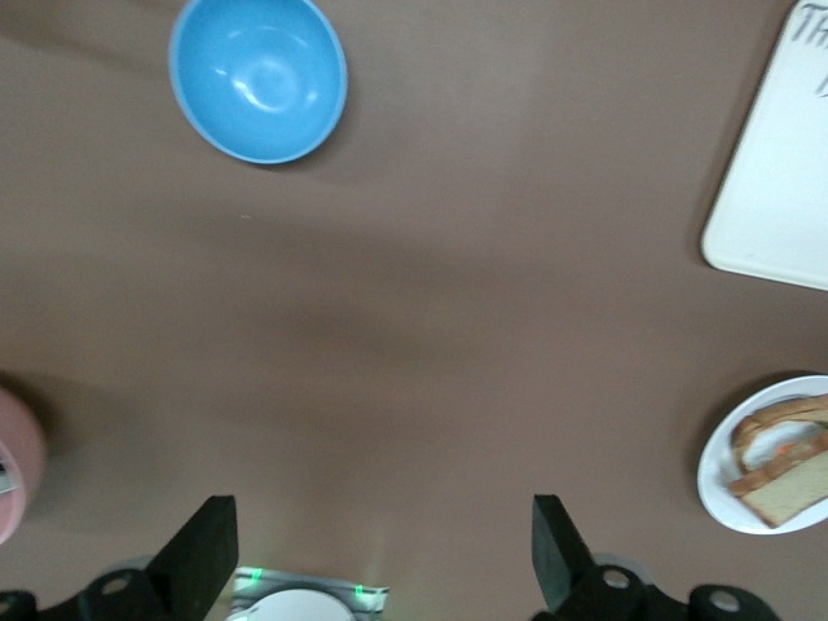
Question: Am I, at my fingertips, closer than 0.3 m to the blue bowl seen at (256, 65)?
Answer: No

